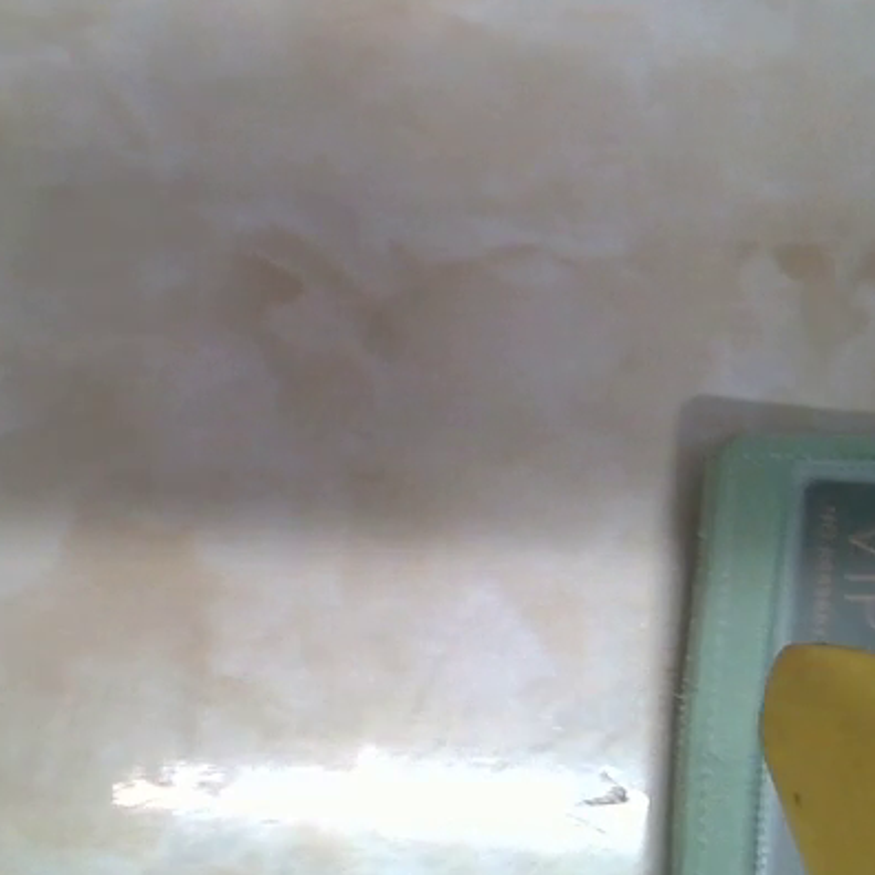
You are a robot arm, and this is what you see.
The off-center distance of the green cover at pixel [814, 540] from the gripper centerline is 8 cm to the right.
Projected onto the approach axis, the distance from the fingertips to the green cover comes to 5 cm.
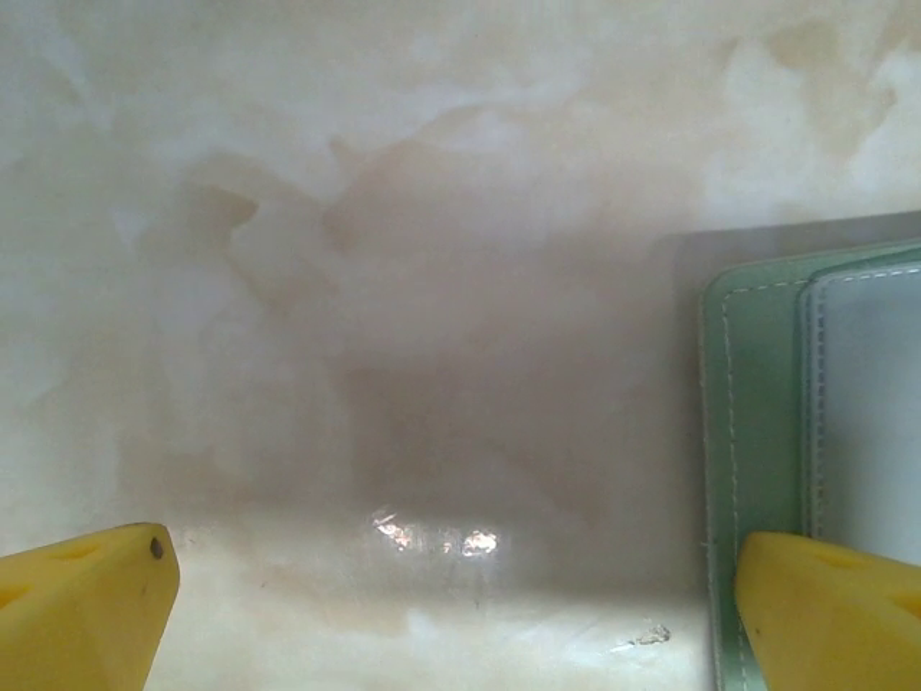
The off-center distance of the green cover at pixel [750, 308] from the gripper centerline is 5 cm to the right.
